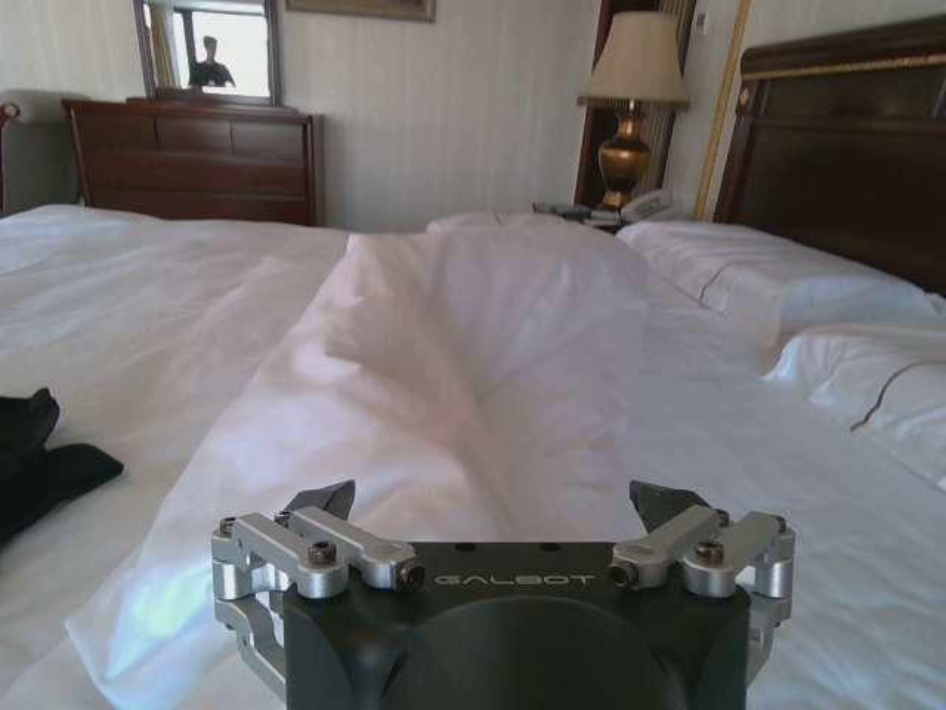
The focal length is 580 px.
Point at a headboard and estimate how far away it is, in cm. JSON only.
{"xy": [163, 159], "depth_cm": 282.7}
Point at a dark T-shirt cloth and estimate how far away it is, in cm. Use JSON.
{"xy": [204, 74], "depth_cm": 309.0}
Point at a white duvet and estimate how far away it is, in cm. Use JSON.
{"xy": [491, 376], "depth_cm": 52.8}
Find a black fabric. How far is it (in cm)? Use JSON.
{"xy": [40, 479], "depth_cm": 50.8}
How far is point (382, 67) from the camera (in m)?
3.202
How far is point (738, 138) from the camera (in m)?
1.808
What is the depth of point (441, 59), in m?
3.224
